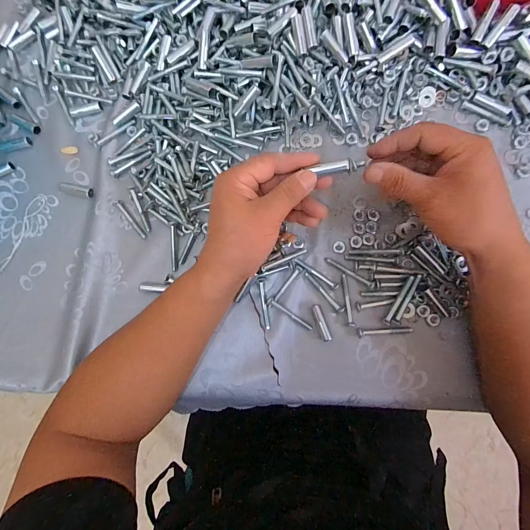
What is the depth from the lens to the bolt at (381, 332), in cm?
33.1
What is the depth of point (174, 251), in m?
0.356
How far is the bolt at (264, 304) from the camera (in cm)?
34.3
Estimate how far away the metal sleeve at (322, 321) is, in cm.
33.7
